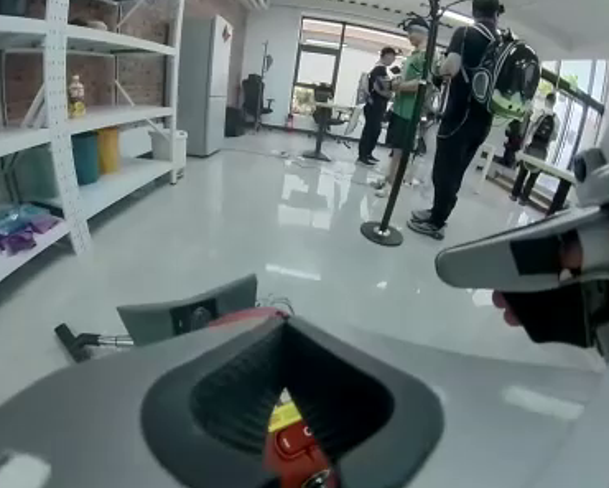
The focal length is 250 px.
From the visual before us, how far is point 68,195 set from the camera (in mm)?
754

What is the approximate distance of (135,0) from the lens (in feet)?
3.301

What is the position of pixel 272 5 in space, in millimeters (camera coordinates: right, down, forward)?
(-545, -4427, 3351)

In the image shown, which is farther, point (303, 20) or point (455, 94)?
point (303, 20)

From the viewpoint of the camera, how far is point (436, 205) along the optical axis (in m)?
1.664

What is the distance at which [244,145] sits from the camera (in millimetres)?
3076

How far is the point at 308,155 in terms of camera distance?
119.61 inches

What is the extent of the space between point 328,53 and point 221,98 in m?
2.937

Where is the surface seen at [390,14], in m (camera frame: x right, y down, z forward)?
(1.731, -4.214, 3.359)

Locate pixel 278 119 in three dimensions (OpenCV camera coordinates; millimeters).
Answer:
(-508, -2539, 4644)

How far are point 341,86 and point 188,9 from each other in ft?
10.178

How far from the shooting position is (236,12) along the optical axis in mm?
2996

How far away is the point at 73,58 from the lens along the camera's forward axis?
903 millimetres

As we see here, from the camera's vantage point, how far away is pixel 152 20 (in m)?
1.418

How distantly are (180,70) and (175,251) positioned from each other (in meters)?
1.906

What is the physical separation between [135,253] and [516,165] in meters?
6.592

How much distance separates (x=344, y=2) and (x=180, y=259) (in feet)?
16.965

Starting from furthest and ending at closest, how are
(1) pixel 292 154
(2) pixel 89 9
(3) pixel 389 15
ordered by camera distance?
(3) pixel 389 15 > (1) pixel 292 154 > (2) pixel 89 9

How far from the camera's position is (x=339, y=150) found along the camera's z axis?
372.7cm

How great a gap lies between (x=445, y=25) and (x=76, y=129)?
5.851 metres

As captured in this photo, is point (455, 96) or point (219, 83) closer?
point (455, 96)

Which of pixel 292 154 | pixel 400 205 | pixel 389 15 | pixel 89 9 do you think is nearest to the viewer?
pixel 89 9

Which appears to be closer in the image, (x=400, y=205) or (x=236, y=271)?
(x=236, y=271)
